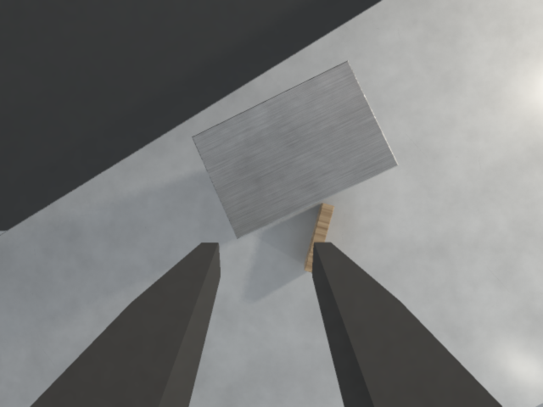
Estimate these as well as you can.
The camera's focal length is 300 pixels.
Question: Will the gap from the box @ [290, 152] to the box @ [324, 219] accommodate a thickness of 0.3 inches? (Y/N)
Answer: N

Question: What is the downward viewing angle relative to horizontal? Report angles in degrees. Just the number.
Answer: 84

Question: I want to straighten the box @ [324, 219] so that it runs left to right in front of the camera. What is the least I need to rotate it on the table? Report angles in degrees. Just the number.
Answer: 75

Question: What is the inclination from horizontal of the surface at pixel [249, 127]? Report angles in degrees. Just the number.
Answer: 0

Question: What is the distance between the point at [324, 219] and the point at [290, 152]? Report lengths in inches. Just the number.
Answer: 7.2

